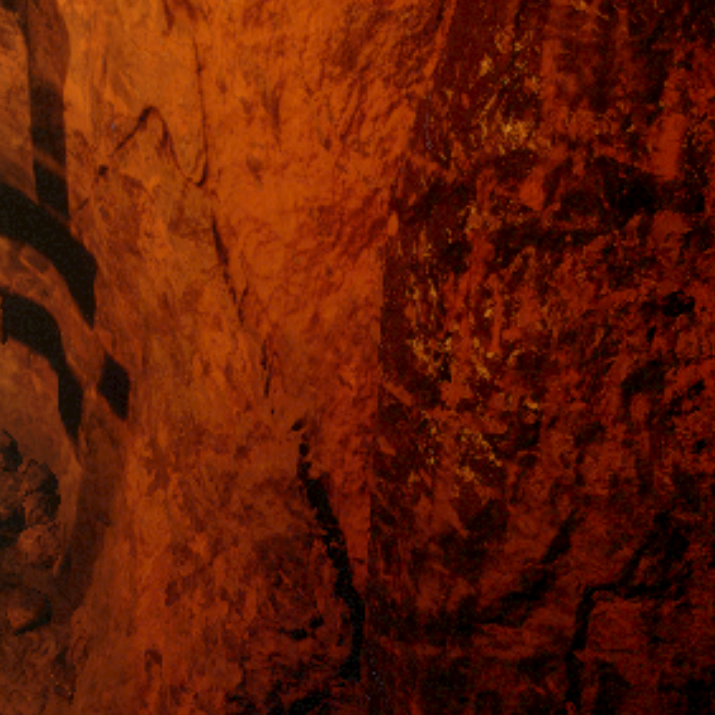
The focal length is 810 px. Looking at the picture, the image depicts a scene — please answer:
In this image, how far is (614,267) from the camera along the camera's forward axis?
1.38m

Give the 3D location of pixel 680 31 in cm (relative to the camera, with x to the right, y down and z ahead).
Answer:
(47, -46, 122)

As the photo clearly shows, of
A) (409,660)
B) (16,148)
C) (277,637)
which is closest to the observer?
(409,660)

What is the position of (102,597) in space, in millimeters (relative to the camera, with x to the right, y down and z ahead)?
(-1093, 1040, 3404)

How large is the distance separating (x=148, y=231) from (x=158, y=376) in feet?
1.79

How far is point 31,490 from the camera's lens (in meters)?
4.64

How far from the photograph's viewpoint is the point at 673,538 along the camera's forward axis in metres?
1.37

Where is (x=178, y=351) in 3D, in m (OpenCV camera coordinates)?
(-0.62, -0.01, 2.82)

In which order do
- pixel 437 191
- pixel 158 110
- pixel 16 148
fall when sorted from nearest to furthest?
pixel 437 191 → pixel 158 110 → pixel 16 148

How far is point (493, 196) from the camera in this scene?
4.99ft

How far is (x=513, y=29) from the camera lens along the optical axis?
4.85 feet

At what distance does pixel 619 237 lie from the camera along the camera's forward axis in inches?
53.7

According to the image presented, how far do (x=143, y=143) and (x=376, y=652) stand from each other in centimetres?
179

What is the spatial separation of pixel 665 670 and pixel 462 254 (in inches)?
33.6

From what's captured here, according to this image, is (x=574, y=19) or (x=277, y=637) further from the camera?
(x=277, y=637)

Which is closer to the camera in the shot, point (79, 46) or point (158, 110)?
point (158, 110)

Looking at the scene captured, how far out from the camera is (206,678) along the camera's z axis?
2464 millimetres

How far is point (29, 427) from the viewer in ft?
15.9

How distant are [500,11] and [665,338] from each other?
65 cm

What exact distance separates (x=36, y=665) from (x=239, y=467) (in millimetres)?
1892

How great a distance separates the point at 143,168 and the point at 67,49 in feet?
2.54

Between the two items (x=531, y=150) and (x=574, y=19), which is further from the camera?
(x=531, y=150)

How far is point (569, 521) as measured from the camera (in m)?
1.48
